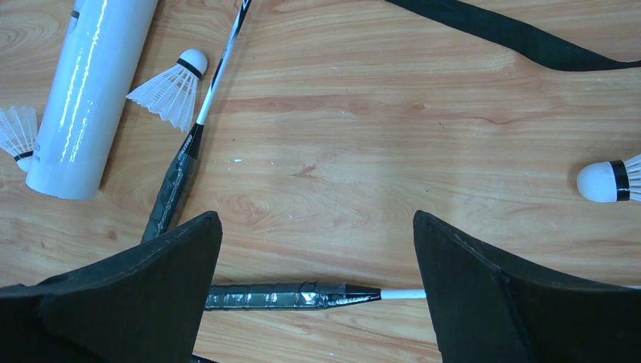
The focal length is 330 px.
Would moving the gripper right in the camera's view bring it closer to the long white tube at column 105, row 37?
no
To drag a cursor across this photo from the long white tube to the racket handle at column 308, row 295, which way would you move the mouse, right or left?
right
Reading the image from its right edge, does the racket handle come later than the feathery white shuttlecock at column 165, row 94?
no
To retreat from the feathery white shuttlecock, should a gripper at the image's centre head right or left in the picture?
right
